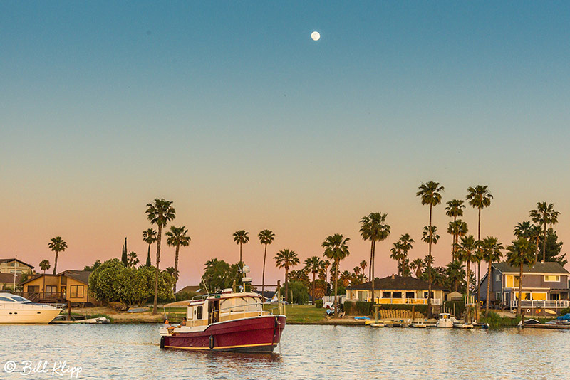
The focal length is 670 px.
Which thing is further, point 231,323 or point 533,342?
point 533,342

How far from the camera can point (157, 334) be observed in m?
78.2

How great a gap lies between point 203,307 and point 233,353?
4076mm

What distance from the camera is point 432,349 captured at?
63938 millimetres

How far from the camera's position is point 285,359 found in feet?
166

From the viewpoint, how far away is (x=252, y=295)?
49.6 m

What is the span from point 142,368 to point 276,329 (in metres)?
9.63

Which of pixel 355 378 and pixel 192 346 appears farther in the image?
pixel 192 346

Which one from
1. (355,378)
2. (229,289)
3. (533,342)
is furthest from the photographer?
(533,342)

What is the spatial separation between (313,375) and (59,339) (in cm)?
3434

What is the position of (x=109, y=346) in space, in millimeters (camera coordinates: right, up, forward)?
(-15895, -14218, 60719)

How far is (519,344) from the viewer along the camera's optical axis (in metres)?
70.3

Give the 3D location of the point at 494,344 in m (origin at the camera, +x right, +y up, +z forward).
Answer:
(21.80, -16.08, 69.94)

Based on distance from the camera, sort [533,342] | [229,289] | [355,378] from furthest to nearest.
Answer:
[533,342] > [229,289] > [355,378]

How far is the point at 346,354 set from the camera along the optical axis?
57.8 metres

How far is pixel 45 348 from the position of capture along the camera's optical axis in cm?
5772

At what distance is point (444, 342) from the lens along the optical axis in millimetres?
71875

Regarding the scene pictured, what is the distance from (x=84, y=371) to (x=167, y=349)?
13002mm

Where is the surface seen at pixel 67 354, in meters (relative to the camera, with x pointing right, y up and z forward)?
(-17.46, -13.17, 53.81)

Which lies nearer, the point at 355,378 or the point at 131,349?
the point at 355,378

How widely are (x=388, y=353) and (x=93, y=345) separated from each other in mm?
26952

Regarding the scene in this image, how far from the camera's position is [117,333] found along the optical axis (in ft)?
259

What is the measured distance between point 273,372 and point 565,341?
4608 centimetres
